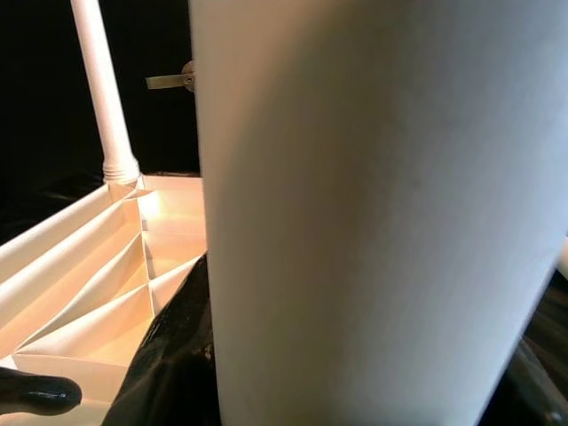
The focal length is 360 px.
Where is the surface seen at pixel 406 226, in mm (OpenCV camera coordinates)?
(17, 2, 49)

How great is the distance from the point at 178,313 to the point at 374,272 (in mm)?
38

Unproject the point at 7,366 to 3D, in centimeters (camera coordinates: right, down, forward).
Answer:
(-17.5, 9.9, 22.4)

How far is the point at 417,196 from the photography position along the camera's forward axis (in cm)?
4.7

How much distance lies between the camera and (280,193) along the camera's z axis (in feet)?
0.163

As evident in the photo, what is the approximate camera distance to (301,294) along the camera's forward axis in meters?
0.054

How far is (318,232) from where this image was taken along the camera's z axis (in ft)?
0.164

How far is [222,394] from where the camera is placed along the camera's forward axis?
6.2cm

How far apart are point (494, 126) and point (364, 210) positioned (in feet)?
0.063

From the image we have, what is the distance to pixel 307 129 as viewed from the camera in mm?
46

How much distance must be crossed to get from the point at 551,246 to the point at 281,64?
1.93 inches

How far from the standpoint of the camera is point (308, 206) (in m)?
0.049

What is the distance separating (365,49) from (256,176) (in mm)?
22

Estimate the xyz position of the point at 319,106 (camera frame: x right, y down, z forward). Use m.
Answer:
(0.004, -0.013, 0.044)

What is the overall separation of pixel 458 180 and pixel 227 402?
0.052 meters

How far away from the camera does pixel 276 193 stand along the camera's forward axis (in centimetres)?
5.0

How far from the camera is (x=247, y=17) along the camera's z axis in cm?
4.4
